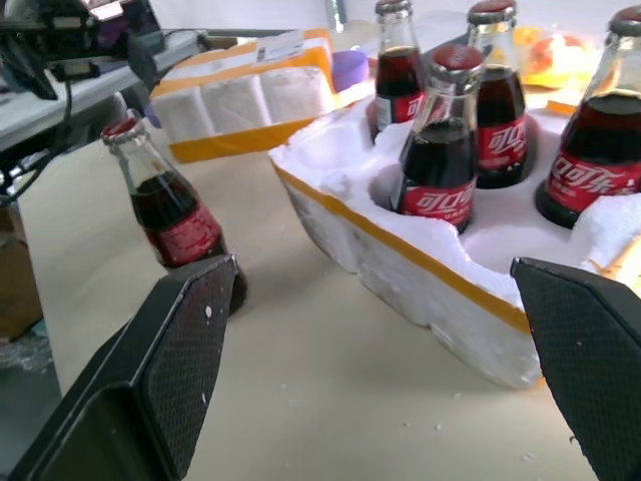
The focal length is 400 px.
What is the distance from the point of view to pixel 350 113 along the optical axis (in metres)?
0.359

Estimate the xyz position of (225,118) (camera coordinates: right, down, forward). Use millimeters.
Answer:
(-118, -159, 515)

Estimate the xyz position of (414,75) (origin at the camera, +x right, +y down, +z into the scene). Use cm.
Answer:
(8.3, -13.8, 33.1)

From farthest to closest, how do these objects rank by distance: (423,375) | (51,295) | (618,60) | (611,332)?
(51,295), (423,375), (618,60), (611,332)

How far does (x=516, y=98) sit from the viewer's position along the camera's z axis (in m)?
0.268

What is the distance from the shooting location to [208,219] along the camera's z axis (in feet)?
1.031

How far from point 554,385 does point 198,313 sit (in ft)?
0.246

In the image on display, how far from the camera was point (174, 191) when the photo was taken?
0.289 metres

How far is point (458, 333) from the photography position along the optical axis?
236 mm

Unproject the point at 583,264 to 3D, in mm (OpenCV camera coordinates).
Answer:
(141, 13, 206)

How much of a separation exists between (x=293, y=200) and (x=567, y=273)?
0.270m

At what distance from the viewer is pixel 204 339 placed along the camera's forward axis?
3.11 inches

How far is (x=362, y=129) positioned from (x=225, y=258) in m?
0.278

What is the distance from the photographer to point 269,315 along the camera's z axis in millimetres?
332

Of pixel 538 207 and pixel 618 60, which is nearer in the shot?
pixel 618 60

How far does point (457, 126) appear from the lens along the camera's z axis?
21.9 cm

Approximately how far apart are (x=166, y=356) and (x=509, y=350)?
198 millimetres

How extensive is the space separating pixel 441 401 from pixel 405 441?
0.034m

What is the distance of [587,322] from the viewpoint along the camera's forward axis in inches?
2.82

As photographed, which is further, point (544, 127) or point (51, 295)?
point (51, 295)

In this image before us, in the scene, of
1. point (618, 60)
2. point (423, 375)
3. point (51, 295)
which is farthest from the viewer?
point (51, 295)

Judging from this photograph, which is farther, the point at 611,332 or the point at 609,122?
the point at 609,122

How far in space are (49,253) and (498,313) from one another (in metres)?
0.531
